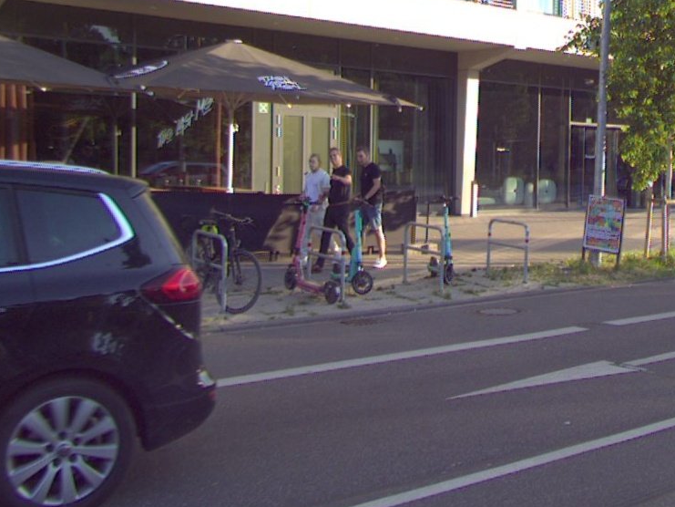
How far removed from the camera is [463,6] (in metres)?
20.6

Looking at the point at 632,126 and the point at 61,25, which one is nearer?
the point at 632,126

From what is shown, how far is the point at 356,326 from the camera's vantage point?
386 inches

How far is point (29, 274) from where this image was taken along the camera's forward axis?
14.4 ft

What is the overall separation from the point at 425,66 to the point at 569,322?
14.4m

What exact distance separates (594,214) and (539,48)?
32.1 ft

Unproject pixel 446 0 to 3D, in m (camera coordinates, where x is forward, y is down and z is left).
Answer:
(20.37, -5.57, -2.52)

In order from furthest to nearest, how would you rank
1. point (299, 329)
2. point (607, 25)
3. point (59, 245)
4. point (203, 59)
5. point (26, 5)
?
point (26, 5), point (203, 59), point (607, 25), point (299, 329), point (59, 245)

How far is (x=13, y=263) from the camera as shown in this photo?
441cm

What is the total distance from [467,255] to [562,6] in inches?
406

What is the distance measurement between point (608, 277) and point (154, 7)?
35.0 ft

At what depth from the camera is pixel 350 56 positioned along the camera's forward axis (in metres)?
21.9

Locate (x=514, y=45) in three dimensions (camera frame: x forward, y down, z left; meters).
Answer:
(21.69, -4.93, -4.35)

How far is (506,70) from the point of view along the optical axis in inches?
960

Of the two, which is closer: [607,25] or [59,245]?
[59,245]

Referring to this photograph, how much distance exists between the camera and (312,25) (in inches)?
803

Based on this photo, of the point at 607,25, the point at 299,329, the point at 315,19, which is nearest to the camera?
the point at 299,329

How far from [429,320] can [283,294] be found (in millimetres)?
2446

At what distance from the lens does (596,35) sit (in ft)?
53.0

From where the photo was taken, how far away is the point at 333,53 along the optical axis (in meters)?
21.6

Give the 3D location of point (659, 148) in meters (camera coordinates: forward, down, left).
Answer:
(14.07, -1.63, -5.25)

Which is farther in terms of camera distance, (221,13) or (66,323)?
(221,13)

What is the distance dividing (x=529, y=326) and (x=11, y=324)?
6207mm
